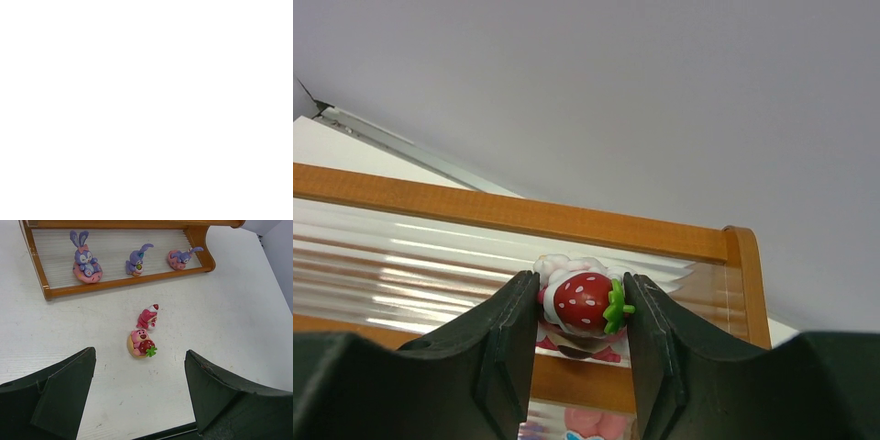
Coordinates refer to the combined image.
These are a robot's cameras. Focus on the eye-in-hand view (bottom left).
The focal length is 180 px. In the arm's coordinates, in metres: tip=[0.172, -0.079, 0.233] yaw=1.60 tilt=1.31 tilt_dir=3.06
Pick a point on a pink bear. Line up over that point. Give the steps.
Pink bear: at (141, 343)
Spot straight below the gripper: (97, 382)
Gap right in the picture: about 0.070 m
Gap up in the picture: about 0.075 m
Picture right, in the arm's axes = (cos(yaw), sin(yaw)) = (cos(1.60), sin(1.60)) = (-0.029, 1.000)
Picture up, in the arm's axes = (-sin(yaw), cos(yaw)) = (-1.000, -0.029)
Move = gap right * picture right + gap up * picture up = 0.070 * (-0.029, 1.000) + 0.075 * (-1.000, -0.029) = (-0.077, 0.068) m
Goal = tip + move = (0.172, -0.079) + (-0.077, 0.068) = (0.095, -0.011) m
Length of the move = sqrt((-0.077)^2 + 0.068^2) = 0.103 m
Lined up before the move (within 0.02 m)? 0.103 >= 0.02, so no
